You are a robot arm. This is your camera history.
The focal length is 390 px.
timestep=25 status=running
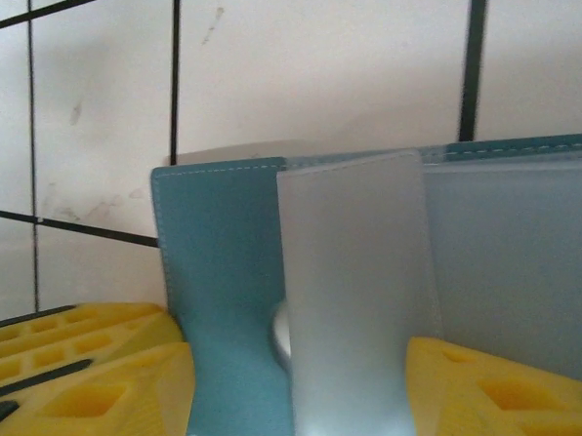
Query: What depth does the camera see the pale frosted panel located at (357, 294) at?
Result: approximately 9.4 centimeters
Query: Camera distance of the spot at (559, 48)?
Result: approximately 8.4 centimeters
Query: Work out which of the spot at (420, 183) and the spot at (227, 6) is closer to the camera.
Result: the spot at (420, 183)
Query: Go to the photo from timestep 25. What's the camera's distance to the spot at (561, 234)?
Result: approximately 8.5 centimeters
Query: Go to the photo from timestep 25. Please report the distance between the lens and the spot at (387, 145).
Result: approximately 10.4 centimeters
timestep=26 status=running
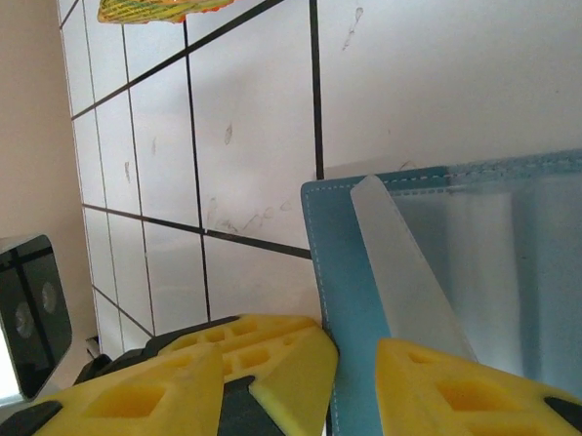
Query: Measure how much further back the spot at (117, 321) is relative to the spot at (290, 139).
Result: approximately 24.7 centimeters
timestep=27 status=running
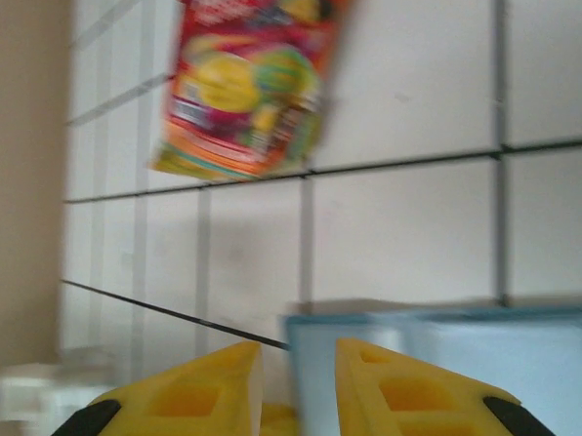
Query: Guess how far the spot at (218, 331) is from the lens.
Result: approximately 26.9 centimeters
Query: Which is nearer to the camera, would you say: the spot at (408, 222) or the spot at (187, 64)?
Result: the spot at (408, 222)
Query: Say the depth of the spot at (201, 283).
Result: approximately 28.5 centimeters
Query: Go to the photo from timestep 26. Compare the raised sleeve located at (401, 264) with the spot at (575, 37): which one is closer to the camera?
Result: the spot at (575, 37)
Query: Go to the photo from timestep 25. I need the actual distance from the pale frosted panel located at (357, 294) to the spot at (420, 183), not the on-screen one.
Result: approximately 3.1 centimeters
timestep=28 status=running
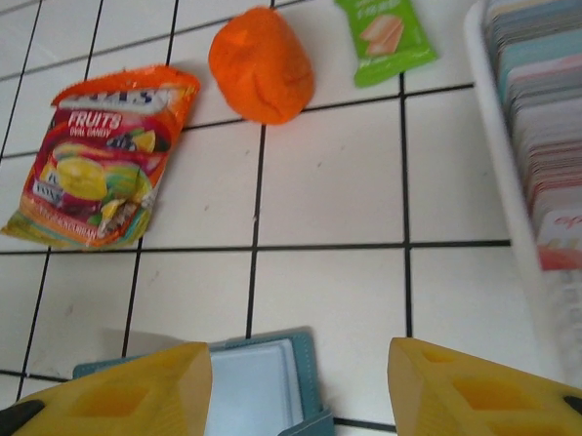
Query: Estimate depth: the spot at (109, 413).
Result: approximately 7.1 centimeters
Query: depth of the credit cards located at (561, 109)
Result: approximately 16.5 centimeters
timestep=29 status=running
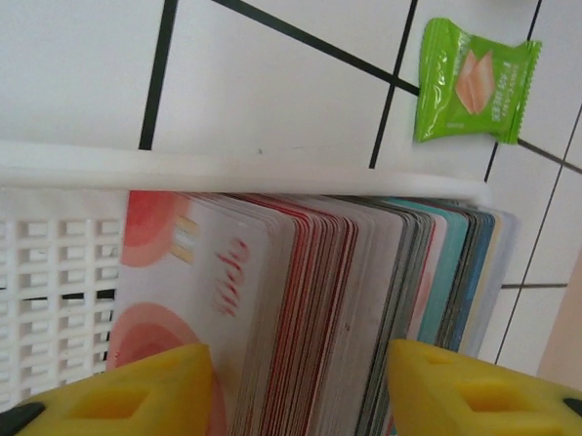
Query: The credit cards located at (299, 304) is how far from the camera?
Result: approximately 9.5 centimeters
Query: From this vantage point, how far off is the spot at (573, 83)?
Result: approximately 26.7 centimeters
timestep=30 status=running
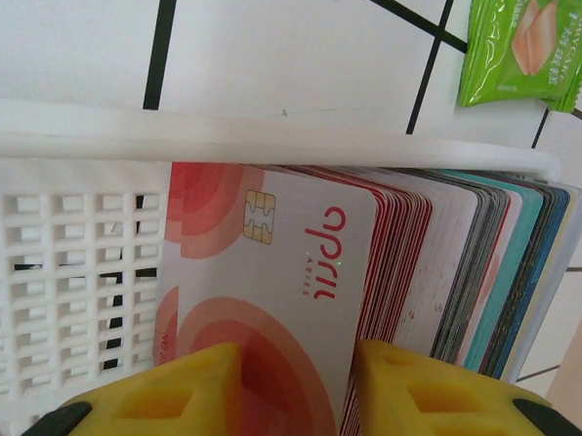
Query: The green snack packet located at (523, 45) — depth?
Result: approximately 15.3 centimeters
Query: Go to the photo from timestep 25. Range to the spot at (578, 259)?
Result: approximately 8.4 centimeters
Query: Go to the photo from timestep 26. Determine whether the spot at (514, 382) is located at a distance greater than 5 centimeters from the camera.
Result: yes
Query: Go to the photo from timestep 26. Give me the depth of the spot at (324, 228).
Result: approximately 13.7 centimeters
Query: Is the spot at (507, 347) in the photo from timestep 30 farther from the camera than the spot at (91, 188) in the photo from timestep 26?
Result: no
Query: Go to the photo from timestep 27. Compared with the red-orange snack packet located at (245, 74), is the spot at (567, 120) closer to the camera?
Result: yes
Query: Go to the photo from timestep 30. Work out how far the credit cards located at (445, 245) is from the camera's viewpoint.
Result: approximately 9.2 centimeters
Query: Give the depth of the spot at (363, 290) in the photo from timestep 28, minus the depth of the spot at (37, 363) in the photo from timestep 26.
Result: 11.1 centimeters
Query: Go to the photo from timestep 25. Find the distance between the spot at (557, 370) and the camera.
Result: approximately 8.7 centimeters
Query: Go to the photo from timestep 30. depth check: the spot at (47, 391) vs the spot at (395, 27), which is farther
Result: the spot at (395, 27)
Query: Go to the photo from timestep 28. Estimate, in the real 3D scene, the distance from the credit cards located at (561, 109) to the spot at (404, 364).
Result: approximately 14.8 centimeters
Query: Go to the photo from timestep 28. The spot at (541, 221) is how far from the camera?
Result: approximately 16.4 centimeters
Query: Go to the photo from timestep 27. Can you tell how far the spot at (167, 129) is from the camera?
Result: approximately 25.0 centimeters
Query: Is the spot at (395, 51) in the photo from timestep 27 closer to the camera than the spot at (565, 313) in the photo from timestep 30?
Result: yes
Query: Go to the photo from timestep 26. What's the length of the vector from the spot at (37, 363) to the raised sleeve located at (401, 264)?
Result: approximately 11.6 centimeters
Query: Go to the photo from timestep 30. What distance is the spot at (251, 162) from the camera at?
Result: approximately 8.8 centimeters
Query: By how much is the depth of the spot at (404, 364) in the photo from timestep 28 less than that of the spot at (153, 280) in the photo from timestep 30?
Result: 3.7 centimeters
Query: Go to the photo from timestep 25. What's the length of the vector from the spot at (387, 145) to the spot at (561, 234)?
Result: approximately 4.5 centimeters
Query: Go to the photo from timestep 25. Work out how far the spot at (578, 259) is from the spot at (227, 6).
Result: approximately 12.3 centimeters
